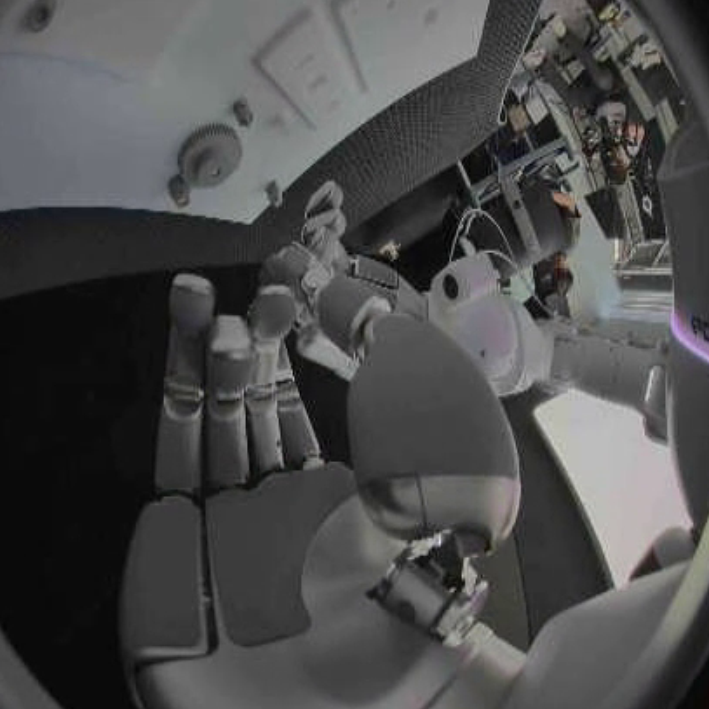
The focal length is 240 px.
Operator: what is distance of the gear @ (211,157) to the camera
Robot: 14.8 cm
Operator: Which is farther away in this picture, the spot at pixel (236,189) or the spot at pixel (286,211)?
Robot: the spot at pixel (286,211)
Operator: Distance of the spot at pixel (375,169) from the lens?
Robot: 40.3 cm
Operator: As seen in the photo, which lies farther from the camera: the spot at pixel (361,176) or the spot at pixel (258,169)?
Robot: the spot at pixel (361,176)
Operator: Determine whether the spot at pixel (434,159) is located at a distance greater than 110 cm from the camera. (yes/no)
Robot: no
